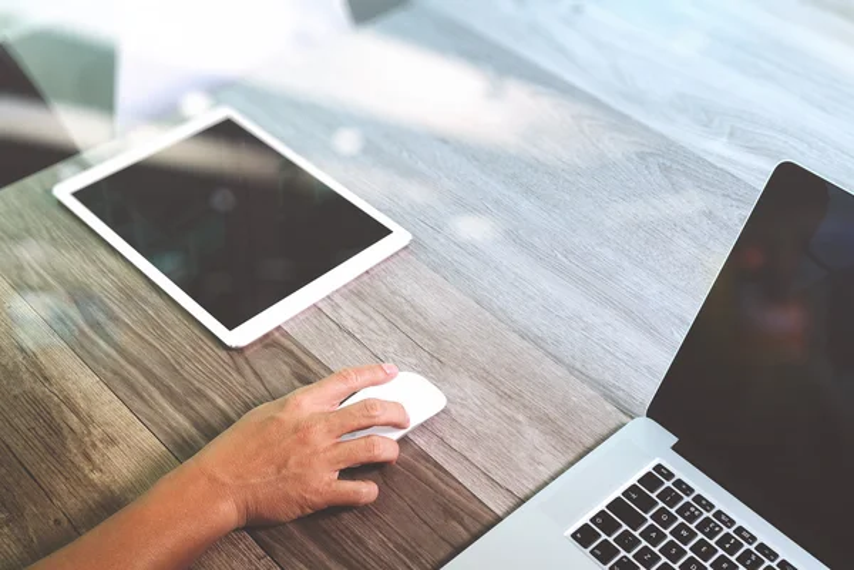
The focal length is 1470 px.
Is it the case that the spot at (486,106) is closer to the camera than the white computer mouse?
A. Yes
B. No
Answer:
B.
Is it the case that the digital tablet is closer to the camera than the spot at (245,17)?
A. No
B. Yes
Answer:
B.
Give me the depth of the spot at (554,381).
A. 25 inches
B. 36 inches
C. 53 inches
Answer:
B.
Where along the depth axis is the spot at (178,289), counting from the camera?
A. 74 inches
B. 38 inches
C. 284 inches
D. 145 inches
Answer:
B.
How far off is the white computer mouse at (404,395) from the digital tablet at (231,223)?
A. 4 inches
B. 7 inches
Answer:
B.
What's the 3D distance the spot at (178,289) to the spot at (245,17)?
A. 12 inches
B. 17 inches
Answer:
B.
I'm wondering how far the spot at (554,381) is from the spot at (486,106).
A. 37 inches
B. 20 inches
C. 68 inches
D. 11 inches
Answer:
D.
